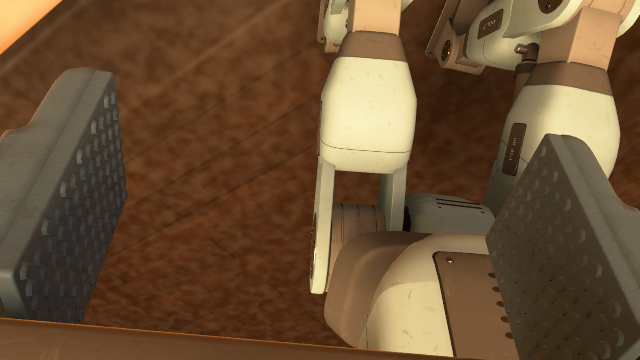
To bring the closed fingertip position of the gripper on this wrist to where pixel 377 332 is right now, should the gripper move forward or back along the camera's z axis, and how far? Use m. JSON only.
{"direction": "forward", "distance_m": 0.348}

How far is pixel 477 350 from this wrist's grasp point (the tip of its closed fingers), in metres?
0.352

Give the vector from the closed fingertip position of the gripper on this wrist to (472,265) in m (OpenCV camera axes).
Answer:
(0.137, 0.081, 0.365)

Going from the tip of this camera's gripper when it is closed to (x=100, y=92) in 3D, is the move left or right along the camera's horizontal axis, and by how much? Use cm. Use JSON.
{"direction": "left", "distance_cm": 4.4}

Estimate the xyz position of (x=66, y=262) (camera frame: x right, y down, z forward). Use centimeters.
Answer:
(-4.5, 1.5, 9.7)

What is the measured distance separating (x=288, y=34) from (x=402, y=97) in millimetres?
708

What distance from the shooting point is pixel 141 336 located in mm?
64

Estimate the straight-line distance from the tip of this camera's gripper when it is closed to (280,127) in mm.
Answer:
1490

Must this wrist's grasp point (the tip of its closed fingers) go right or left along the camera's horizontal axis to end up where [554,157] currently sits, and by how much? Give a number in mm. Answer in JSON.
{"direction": "right", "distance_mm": 50}

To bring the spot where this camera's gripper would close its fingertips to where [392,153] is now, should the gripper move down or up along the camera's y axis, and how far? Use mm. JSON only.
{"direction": "up", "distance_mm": 35}

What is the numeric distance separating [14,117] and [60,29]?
35.7 cm

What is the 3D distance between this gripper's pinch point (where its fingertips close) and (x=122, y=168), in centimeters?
4.7

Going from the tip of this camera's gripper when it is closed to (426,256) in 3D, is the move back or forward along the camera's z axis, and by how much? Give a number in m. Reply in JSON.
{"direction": "forward", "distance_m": 0.374}

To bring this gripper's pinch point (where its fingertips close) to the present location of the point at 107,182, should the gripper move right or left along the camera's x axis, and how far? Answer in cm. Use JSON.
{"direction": "left", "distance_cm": 4.7}

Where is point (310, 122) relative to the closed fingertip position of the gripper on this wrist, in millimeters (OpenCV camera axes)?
(-29, -165, 1465)

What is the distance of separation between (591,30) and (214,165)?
1169 millimetres

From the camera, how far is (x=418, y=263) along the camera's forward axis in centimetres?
49.7

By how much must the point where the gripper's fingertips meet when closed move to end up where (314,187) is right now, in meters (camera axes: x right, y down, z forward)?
(-0.019, 0.028, 1.647)

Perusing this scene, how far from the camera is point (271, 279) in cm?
212.0

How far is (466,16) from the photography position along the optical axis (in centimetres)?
132.0
